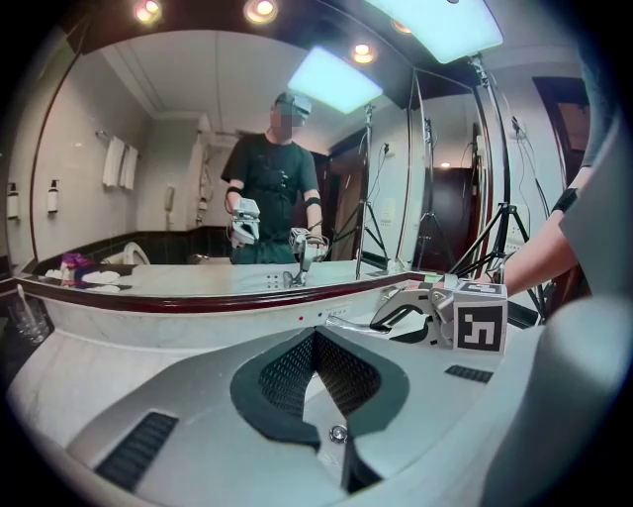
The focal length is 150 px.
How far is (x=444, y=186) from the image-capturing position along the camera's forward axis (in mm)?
647

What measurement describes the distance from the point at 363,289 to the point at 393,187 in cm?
83.7

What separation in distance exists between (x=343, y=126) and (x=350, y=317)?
1883 mm

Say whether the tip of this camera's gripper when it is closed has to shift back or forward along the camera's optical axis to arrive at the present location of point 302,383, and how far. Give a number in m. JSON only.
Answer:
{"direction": "back", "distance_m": 0.030}

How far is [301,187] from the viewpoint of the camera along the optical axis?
2.843 feet

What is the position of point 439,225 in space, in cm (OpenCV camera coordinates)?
(69.5, -14.5, 68.1)

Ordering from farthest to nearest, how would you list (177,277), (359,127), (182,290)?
(359,127), (177,277), (182,290)

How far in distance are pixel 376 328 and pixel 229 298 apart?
276mm

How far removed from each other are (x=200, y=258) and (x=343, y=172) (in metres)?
2.132

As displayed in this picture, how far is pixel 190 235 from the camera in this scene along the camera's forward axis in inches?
54.85

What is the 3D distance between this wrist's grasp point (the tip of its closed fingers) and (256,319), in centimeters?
24.2

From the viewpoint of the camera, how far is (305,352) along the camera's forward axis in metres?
0.088

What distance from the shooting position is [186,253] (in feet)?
4.387

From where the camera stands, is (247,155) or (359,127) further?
(359,127)

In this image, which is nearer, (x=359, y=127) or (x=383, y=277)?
(x=383, y=277)

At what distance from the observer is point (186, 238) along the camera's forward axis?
4.222 ft

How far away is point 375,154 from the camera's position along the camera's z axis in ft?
3.300

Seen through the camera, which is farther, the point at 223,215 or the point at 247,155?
the point at 223,215

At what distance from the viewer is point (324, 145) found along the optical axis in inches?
66.64

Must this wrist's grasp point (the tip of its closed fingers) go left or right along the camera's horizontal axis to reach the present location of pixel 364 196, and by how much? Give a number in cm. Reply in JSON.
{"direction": "right", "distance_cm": 25.8}

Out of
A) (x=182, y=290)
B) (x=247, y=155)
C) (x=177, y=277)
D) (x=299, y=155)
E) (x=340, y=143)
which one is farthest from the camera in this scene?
(x=340, y=143)

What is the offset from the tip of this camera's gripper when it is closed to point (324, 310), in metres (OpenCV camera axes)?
(0.019, 0.101, 0.264)

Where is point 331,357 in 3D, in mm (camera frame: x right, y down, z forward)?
(11, 68, 83)

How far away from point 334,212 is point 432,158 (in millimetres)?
1286

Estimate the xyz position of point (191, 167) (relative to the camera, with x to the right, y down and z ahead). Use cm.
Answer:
(-125.3, -85.1, 114.2)

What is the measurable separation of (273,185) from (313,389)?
34.14 inches

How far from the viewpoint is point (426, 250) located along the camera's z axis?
76.2cm
